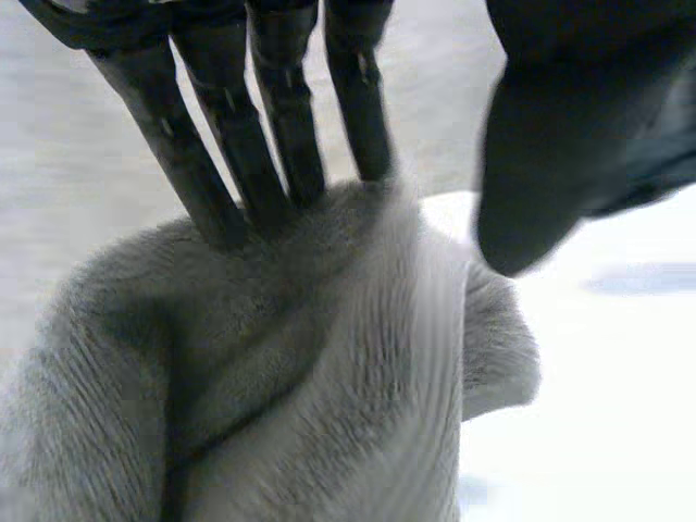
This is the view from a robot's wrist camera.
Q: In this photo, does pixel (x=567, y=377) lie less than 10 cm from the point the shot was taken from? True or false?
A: false
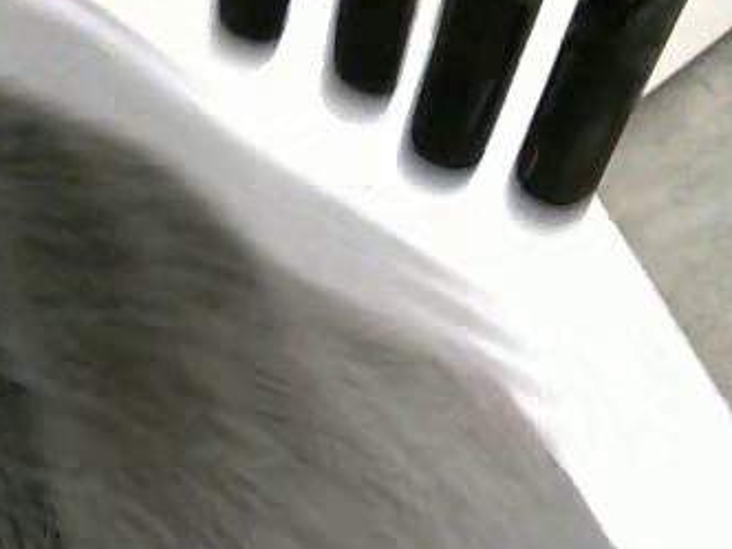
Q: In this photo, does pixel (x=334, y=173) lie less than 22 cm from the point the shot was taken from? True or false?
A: false
